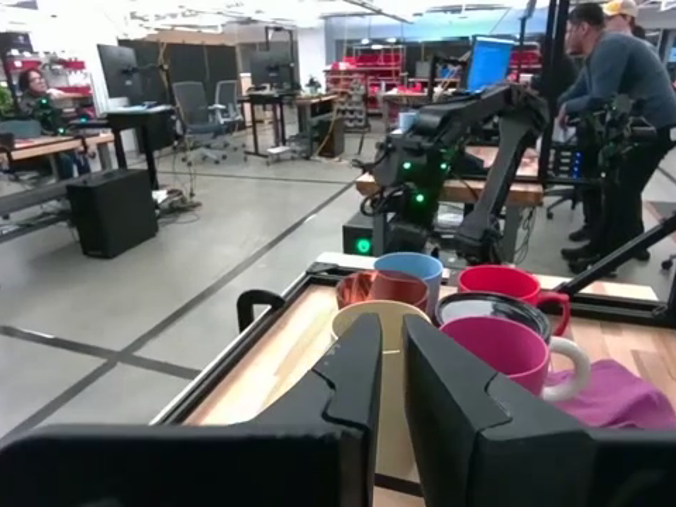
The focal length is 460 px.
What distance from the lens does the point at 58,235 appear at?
13.034ft

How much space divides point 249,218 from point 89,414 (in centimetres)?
252.7

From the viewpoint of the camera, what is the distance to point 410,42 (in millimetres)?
5367

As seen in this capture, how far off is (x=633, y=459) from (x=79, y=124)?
4.291 metres

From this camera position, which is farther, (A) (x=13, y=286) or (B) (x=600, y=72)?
(A) (x=13, y=286)

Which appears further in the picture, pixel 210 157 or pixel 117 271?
pixel 210 157

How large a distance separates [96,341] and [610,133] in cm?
261.7

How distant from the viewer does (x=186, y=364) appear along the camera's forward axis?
2233 millimetres

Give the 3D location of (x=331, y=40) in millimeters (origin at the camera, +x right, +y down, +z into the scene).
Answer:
(-75, -2652, 5683)

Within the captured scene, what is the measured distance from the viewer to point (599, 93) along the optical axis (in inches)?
86.17

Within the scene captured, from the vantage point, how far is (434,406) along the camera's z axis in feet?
0.245

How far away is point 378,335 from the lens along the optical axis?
9.0 centimetres

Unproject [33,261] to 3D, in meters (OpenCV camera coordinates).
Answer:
(-2.281, 0.059, 3.475)

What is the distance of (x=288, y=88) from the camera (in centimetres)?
587.6

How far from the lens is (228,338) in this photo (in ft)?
7.974

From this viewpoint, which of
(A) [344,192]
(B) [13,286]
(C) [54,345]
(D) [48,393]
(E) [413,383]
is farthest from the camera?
(A) [344,192]

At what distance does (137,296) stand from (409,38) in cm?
434.4
